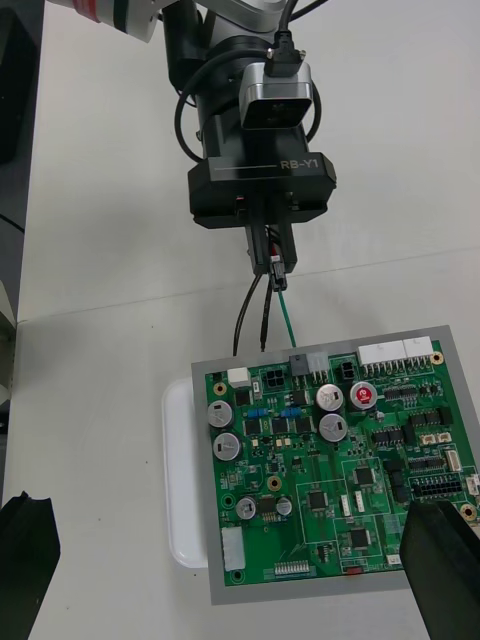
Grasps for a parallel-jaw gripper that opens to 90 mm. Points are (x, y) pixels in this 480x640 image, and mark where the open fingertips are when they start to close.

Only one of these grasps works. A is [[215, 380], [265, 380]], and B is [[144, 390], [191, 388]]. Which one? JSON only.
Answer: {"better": "A", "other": "misses"}

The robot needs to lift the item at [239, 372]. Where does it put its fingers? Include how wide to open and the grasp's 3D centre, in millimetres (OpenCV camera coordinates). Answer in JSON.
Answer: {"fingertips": [[216, 383], [264, 375]], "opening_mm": 35, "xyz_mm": [4, 42, 286]}

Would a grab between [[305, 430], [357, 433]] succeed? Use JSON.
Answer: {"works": true}

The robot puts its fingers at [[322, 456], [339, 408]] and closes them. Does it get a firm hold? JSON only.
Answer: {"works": false, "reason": "finger_hits_object"}

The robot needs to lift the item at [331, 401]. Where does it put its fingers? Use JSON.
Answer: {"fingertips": [[302, 378], [355, 455]]}

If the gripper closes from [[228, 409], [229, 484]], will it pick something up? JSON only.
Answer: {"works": false, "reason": "blocked"}

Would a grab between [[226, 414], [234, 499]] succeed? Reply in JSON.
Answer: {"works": false, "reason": "blocked"}

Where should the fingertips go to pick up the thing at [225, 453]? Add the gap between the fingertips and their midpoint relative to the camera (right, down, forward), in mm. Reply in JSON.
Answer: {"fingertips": [[196, 460], [261, 430]], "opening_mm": 50, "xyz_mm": [-4, 87, 273]}

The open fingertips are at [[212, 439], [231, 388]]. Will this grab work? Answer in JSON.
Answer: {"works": false, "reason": "blocked"}

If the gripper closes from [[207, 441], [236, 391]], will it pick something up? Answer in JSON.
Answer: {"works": false, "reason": "blocked"}

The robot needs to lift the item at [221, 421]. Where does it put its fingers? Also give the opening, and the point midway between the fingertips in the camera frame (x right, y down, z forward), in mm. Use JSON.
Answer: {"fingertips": [[190, 419], [254, 413]], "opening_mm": 47, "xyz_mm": [-9, 68, 281]}

